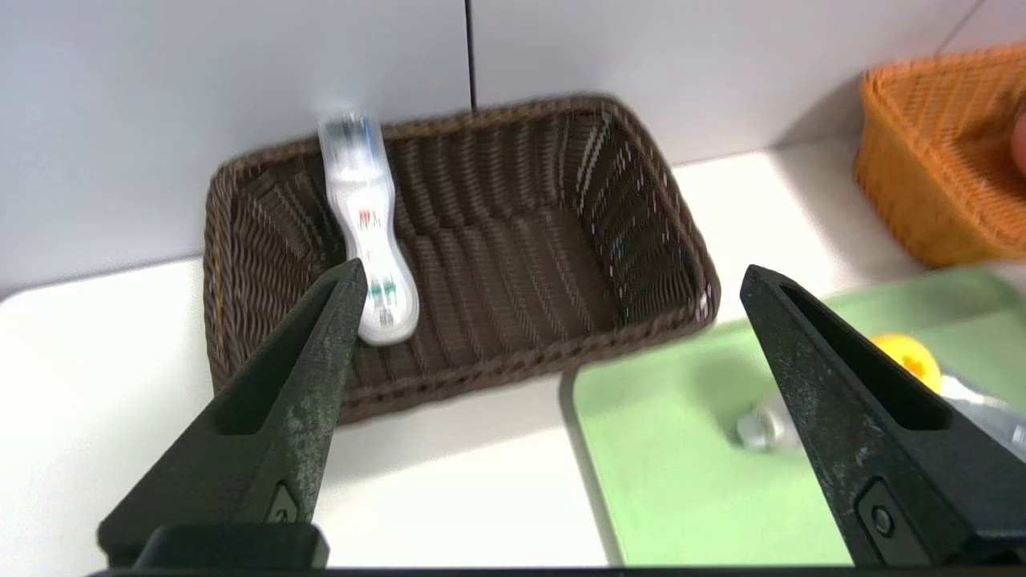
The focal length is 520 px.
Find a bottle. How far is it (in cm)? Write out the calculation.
Pixel: (364, 225)
Endpoints: (343, 114), (395, 343)
Apparent size = √((395 − 343)² + (343 − 114)²) = 235 px
True size ≈ 15.4 cm
Distance = focal length × true size / apparent size = 520 × 15.4 / 235 = 34.1 cm
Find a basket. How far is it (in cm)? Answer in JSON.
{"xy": [514, 240], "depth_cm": 43.3}
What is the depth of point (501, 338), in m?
0.391
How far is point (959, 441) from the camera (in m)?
0.072
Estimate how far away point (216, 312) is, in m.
0.297
